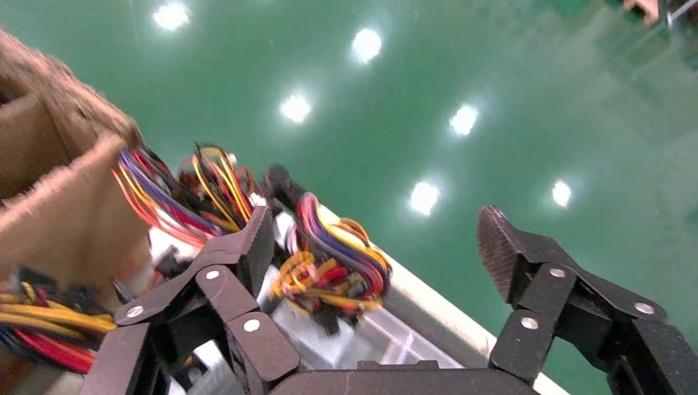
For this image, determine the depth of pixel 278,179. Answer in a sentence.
The z-distance from the camera to pixel 278,179 is 41.0 centimeters.
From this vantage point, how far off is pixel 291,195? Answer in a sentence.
Looking through the camera, pixel 291,195 is about 42.0 centimeters away.
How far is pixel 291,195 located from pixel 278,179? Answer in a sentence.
The distance separating pixel 291,195 and pixel 278,179 is roughly 2.4 centimeters.
